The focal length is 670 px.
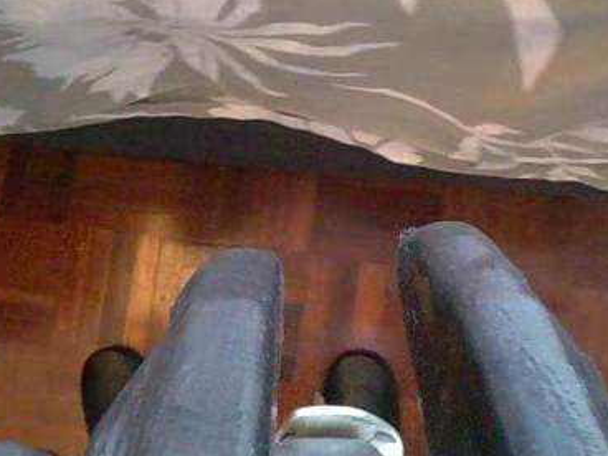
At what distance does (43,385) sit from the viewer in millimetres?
736

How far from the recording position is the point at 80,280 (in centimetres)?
73.0

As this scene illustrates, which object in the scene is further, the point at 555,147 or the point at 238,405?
the point at 555,147

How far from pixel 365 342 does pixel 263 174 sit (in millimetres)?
212

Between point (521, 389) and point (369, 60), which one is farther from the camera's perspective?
point (369, 60)

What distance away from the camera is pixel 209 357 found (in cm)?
6.4

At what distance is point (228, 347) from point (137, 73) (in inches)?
14.59

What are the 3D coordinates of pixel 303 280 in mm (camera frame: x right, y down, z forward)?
(-2, 57, 718)

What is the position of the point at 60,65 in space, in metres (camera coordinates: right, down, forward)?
(-0.143, -0.095, 0.391)

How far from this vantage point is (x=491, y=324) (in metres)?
0.07

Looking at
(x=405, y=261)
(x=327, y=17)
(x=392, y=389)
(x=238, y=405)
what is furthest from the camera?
(x=392, y=389)

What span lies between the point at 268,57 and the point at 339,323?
40.1cm

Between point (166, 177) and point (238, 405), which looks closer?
point (238, 405)

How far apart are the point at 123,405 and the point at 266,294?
20 millimetres

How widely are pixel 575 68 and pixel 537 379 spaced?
30.8cm

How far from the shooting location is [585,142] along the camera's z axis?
0.42m

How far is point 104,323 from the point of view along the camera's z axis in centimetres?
72.9

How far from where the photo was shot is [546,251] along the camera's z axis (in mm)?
695

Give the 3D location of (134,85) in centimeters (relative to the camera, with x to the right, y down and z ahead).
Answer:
(-10.7, -9.0, 42.2)

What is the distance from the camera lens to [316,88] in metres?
0.41

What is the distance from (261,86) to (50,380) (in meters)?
0.48

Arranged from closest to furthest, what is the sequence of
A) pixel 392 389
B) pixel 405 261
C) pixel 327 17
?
pixel 405 261, pixel 327 17, pixel 392 389

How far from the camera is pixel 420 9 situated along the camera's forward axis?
309 millimetres
